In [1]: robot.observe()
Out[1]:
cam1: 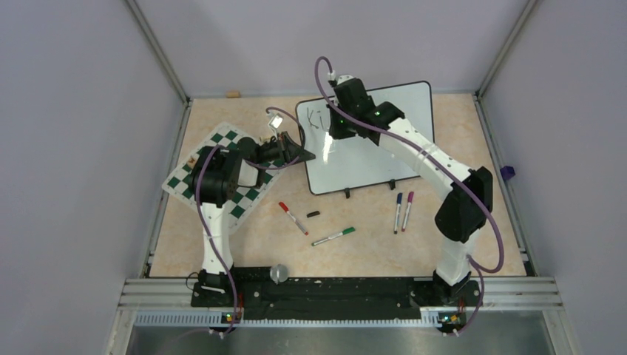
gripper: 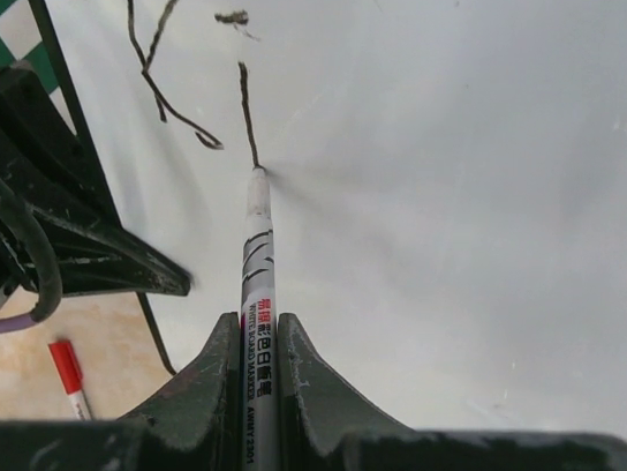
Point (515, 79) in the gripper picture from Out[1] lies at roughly 143mm from the camera.
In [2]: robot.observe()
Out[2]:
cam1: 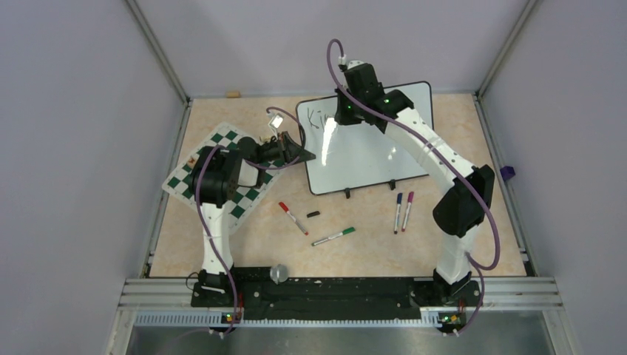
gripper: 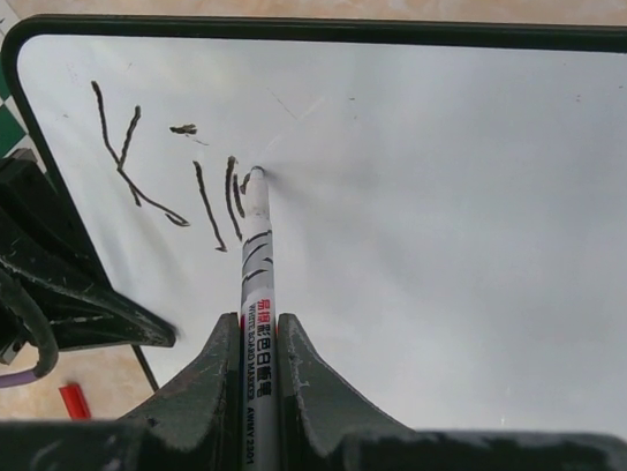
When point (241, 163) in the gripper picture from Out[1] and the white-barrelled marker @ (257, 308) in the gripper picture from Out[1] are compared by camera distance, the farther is point (241, 163) in the gripper picture from Out[1].
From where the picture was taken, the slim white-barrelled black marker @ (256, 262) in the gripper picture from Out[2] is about 143mm away.
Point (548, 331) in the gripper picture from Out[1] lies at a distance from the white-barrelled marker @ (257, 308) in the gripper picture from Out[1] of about 147mm.
